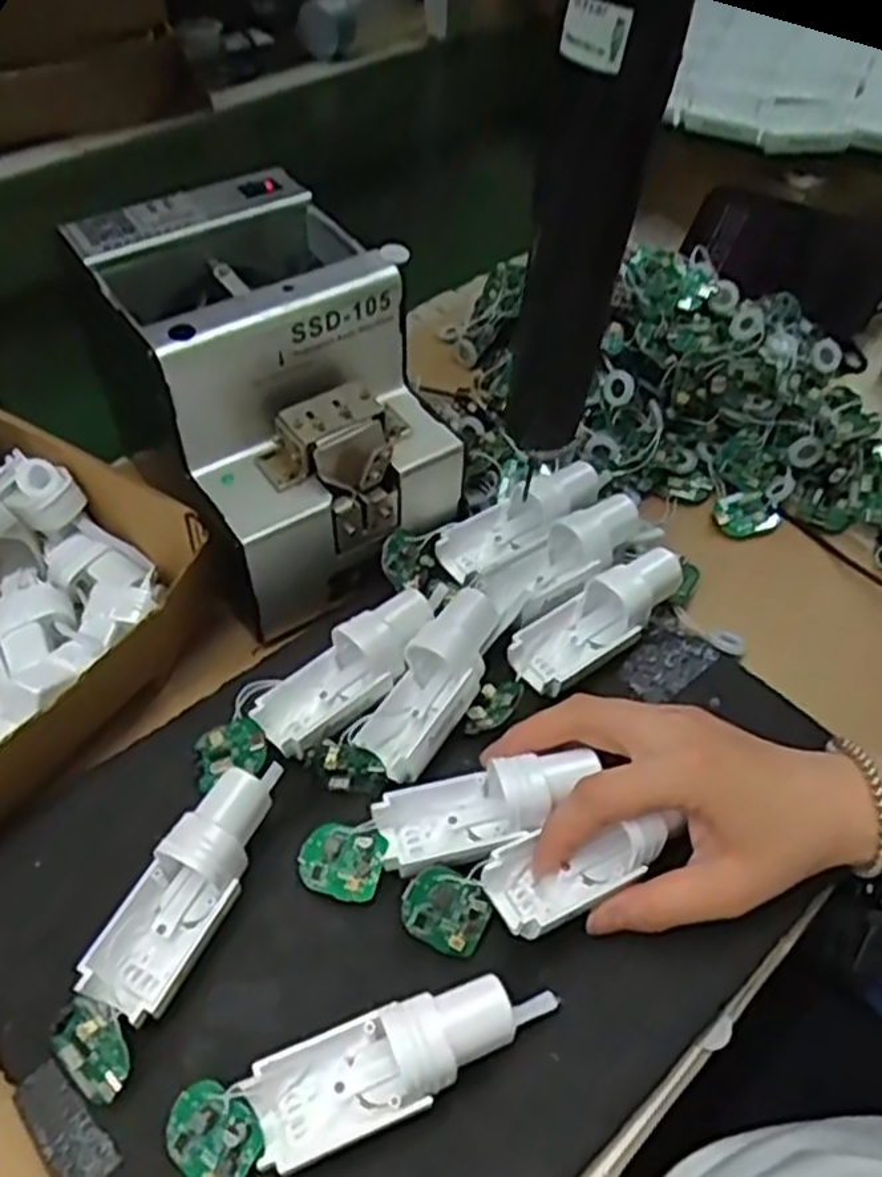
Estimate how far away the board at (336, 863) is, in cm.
35.7
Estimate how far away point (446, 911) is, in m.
0.336
